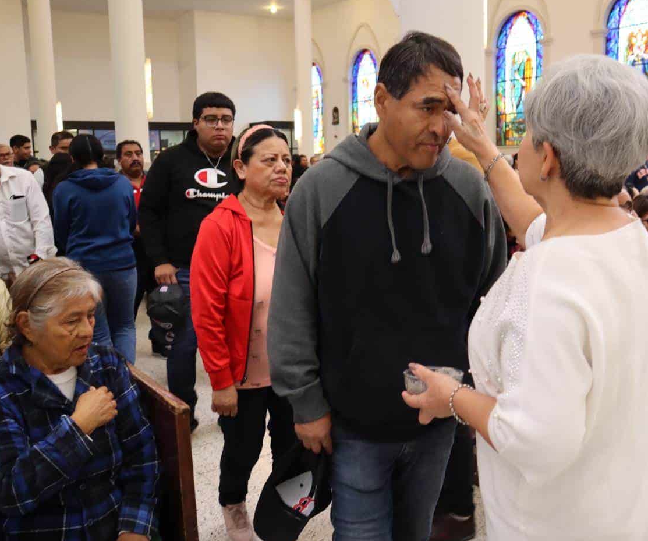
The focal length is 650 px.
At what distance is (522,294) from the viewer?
112 cm

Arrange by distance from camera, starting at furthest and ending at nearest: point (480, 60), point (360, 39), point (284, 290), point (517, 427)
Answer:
point (360, 39) → point (480, 60) → point (284, 290) → point (517, 427)

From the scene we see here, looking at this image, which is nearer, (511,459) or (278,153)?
(511,459)

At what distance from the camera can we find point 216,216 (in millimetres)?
2472

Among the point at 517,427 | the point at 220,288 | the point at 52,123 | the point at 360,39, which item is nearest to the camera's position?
the point at 517,427

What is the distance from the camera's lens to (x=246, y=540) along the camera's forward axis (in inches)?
103

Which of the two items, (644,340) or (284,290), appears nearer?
(644,340)

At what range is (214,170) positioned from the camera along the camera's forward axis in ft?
11.5

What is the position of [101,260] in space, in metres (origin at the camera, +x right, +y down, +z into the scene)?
(-1.33, -0.06, 3.91)

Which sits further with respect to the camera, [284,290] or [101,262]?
[101,262]

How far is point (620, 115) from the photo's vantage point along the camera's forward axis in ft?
3.52

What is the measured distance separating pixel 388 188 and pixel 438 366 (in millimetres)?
469

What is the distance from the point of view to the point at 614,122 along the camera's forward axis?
107 centimetres

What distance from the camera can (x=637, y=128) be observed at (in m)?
1.08

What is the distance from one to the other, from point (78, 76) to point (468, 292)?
1892 centimetres

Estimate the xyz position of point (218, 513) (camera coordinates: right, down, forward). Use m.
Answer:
(-0.47, 1.08, 2.92)

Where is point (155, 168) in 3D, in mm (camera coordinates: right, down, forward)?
(-896, -544, 3467)

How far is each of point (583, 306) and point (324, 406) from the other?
838 mm

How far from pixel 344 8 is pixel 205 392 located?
16.1 m

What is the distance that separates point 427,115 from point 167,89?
19342 millimetres

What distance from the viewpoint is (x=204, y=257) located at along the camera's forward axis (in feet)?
7.97

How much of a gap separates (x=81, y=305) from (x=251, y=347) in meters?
0.75

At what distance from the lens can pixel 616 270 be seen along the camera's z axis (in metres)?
1.09
